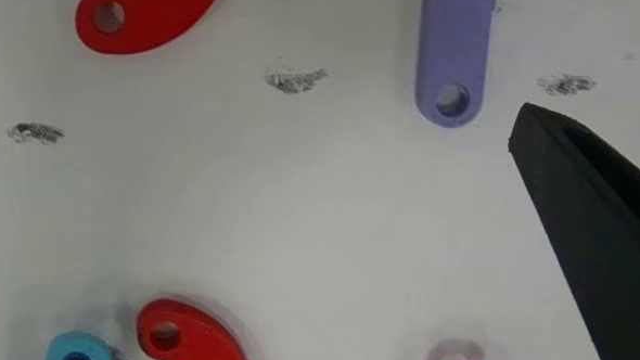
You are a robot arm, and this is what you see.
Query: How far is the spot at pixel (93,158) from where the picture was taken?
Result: About 0.206 m.
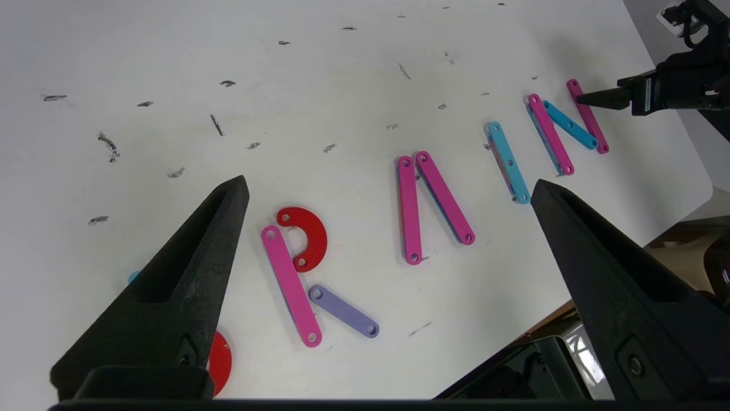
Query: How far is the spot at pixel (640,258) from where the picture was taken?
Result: About 0.087 m.
